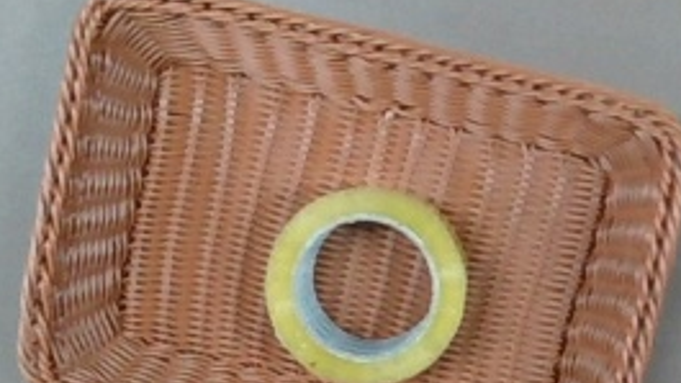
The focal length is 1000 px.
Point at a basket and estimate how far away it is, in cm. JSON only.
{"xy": [214, 111], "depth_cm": 60.0}
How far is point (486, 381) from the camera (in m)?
0.612
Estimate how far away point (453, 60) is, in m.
0.538
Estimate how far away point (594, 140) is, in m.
0.572
